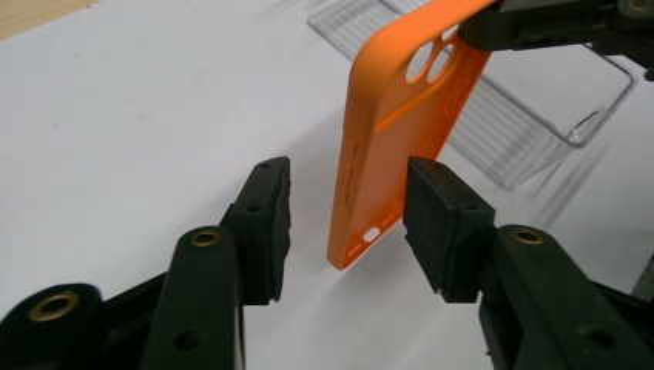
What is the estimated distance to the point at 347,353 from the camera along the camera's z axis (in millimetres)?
213

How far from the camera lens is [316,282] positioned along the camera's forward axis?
0.230m

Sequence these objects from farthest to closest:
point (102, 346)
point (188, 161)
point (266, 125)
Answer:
point (266, 125)
point (188, 161)
point (102, 346)

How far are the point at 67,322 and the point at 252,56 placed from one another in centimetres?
29.5

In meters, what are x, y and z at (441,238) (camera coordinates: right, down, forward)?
(0.027, 0.012, 0.077)

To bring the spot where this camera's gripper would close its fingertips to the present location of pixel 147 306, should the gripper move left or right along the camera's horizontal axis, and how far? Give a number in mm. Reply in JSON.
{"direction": "left", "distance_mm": 48}

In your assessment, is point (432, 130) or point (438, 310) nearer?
point (432, 130)

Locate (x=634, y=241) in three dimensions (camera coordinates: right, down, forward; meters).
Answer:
(0.253, 0.047, 0.271)

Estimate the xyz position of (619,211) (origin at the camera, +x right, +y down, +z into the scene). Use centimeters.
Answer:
(25.0, 2.4, 28.1)

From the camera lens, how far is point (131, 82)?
286 mm

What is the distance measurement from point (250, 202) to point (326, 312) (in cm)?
16.3

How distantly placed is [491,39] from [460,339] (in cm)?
19.2

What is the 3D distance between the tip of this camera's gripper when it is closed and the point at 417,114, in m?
0.057

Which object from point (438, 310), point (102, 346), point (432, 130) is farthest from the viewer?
point (438, 310)

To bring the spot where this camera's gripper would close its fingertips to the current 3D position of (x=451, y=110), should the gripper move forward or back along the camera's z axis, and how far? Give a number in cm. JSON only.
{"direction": "forward", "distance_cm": 4.6}

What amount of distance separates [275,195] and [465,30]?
0.091 metres

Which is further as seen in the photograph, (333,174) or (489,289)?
(333,174)

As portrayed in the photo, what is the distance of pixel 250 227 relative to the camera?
0.258ft

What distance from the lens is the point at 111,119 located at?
0.268 m

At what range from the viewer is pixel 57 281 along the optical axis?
0.699 feet

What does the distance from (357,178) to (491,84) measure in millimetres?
269

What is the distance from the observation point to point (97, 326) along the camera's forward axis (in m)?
0.061

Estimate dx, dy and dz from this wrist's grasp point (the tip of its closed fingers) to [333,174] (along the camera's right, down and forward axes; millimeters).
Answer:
(-4, -14, 155)

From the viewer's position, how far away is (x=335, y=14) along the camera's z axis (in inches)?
13.59

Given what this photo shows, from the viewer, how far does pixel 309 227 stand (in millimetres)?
246

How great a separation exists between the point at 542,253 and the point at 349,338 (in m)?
0.178
